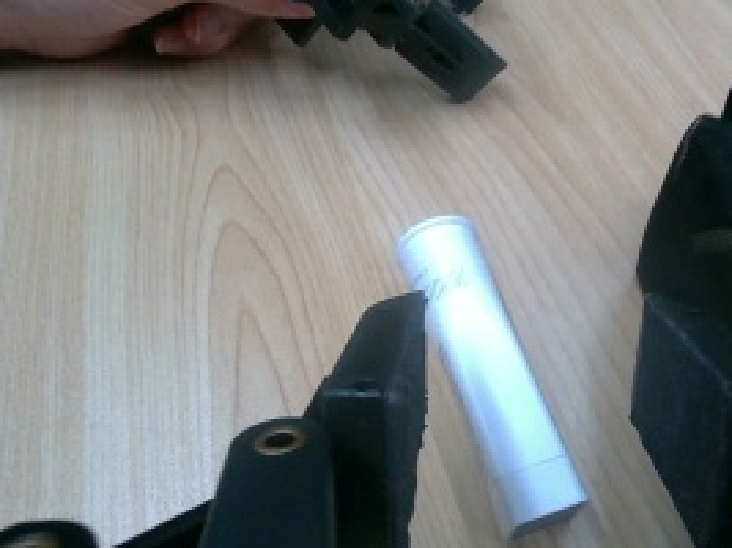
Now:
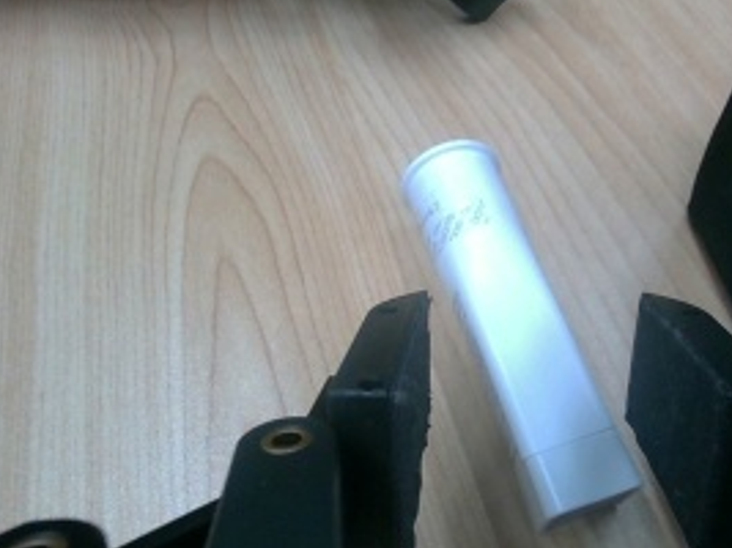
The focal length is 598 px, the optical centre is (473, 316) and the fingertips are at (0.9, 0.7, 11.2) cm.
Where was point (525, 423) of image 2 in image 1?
[495, 450]
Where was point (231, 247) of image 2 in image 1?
[250, 301]
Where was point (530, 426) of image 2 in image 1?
[499, 452]
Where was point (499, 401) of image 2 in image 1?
[474, 432]
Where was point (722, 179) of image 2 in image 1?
[664, 243]
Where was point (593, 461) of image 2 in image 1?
[550, 482]
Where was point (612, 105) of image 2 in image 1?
[576, 177]
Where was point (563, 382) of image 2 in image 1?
[526, 416]
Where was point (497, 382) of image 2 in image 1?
[472, 417]
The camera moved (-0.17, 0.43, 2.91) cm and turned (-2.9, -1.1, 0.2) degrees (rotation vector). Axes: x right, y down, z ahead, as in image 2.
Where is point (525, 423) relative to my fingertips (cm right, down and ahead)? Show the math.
Same point in image 1: (495, 450)
Lens distortion: small
Without the rotation = (495, 450) rotated by (2.9, 1.1, -0.2) degrees = (507, 419)
Shift in x = 507 - 525 = -18 px
Pixels from centre = 507 - 473 = 34 px
Depth = (focal length · move right - pixels from centre · move ahead) / shift = (598 · (-0.17) - 34 · 2.91) / (-18) = (-101.66 - 98.94) / (-18) = -200.6 / (-18) = 11.1 cm
Right of the camera = (x - centre x) · depth / focal length = (525 - 473) · 11.1 / 598 = 1.0 cm
Down from the camera = (y - centre y) · depth / focal length = (423 - 316) · 11.1 / 598 = 2.0 cm
From the fingertips = (right, down, depth) - fingertips = (1.0, 2.0, 11.1) - (0.9, 0.7, 11.2) = (0.1, 1.3, -0.1) cm
Would the fingertips close on that exact spot? maybe
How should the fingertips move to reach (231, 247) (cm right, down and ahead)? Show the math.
Same point in image 1: (250, 301)
Lens distortion: small
Without the rotation = (250, 301) rotated by (2.9, 1.1, -0.2) degrees = (262, 272)
Shift in x = 262 - 231 = 31 px
Pixels from centre = 262 - 473 = -211 px
Depth = (focal length · move right - pixels from centre · move ahead) / shift = (598 · (-0.17) - (-211) · 2.91) / 31 = (-101.66 - (-614.01)) / 31 = 512.35 / 31 = 16.5 cm
Right of the camera = (x - centre x) · depth / focal length = (231 - 473) · 16.5 / 598 = -6.7 cm
Down from the camera = (y - centre y) · depth / focal length = (247 - 316) · 16.5 / 598 = -1.9 cm
From the fingertips = (right, down, depth) - fingertips = (-6.7, -1.9, 16.5) - (0.9, 0.7, 11.2) = (-7.6, -2.6, 5.3) cm
Would the fingertips close on that exact spot? no
